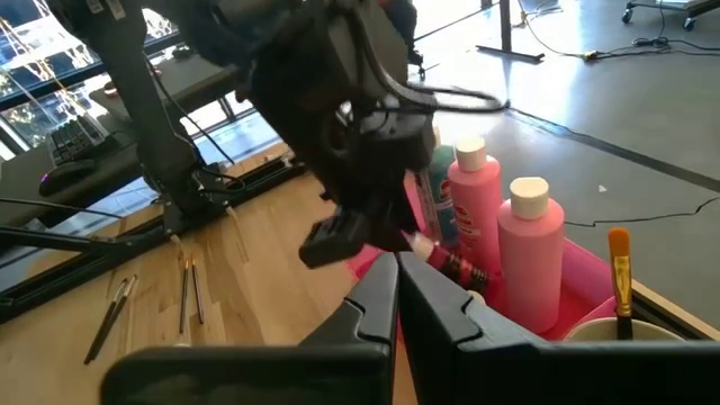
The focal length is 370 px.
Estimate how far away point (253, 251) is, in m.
0.57
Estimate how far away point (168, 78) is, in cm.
107.6
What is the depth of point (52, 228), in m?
0.80
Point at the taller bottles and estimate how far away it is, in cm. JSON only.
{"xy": [530, 253], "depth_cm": 28.3}
